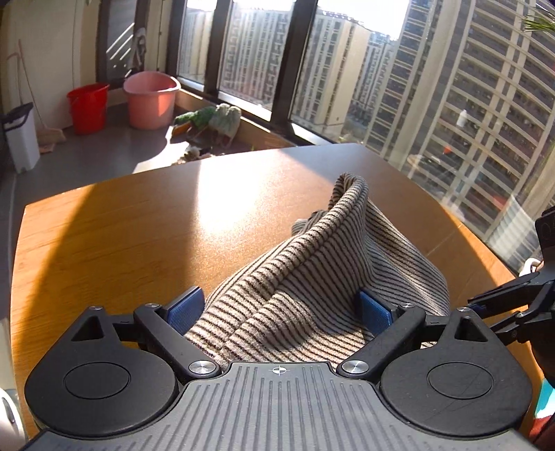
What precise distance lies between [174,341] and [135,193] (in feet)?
0.81

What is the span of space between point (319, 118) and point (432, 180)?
617mm

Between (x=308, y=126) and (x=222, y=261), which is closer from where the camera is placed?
(x=222, y=261)

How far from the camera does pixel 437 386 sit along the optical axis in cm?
4.7

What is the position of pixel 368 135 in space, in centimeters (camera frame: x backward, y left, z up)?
(-106.2, -40.8, 42.6)

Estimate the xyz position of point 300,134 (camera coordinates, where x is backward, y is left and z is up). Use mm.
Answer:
(-1229, -114, 473)

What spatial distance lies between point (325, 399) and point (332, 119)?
1267mm

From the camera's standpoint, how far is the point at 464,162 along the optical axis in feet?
2.65

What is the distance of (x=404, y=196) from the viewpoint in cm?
38.7

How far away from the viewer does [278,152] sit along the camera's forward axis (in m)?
0.40

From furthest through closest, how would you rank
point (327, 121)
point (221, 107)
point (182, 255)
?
point (221, 107) > point (327, 121) > point (182, 255)

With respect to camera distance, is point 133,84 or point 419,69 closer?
point 419,69

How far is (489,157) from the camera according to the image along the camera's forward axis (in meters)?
0.72

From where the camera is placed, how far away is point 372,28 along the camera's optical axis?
0.80 meters

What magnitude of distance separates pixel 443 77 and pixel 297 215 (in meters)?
0.94

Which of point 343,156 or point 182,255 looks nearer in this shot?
point 182,255

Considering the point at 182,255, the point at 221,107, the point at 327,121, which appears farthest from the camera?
the point at 221,107

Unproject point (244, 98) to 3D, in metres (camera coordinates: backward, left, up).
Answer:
(-1.482, 0.214, 0.833)

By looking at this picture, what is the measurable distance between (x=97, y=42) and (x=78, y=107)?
599mm

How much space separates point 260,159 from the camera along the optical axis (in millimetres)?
371

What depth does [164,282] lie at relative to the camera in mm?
196

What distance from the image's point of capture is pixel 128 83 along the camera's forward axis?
56.47 inches

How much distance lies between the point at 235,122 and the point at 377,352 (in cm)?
146.8
